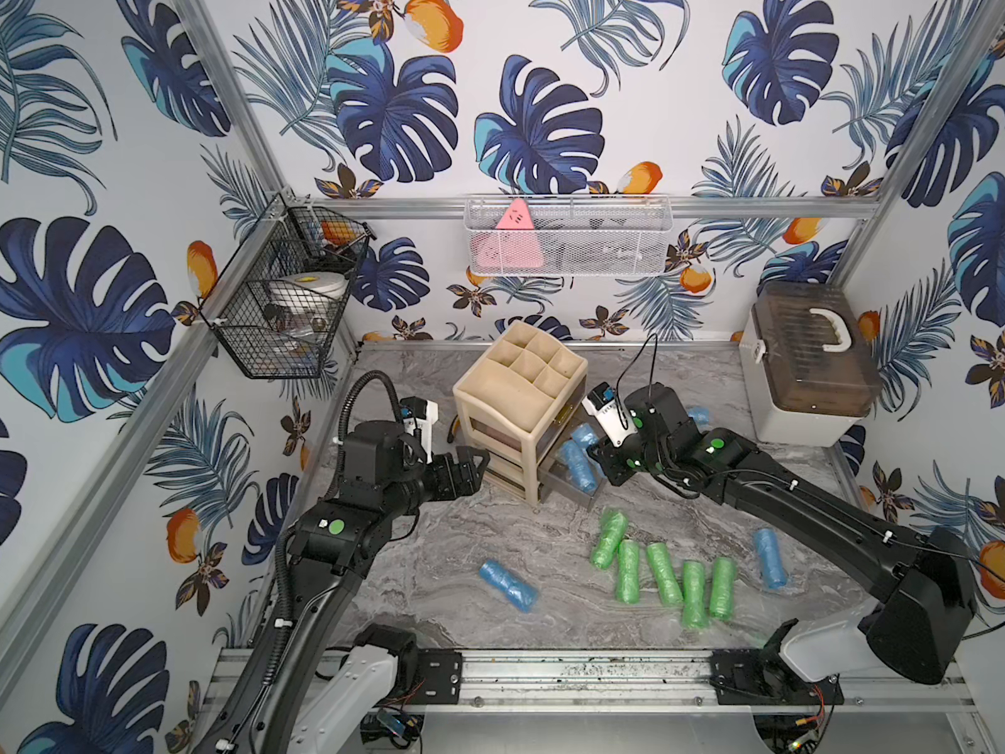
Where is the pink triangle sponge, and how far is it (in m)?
(510, 246), 0.891 m
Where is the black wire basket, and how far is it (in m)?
(278, 306), 0.819 m
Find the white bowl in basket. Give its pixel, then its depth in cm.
(310, 292), 80.7 cm
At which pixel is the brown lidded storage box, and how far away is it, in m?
(809, 355), 1.006 m
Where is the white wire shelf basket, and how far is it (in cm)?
(532, 235), 93.4 cm
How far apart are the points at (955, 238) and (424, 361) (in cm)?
110.2
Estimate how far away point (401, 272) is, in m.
1.12
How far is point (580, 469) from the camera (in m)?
0.88
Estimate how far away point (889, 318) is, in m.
0.94
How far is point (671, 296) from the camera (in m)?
1.18
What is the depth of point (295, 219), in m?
0.94
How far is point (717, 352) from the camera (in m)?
1.23
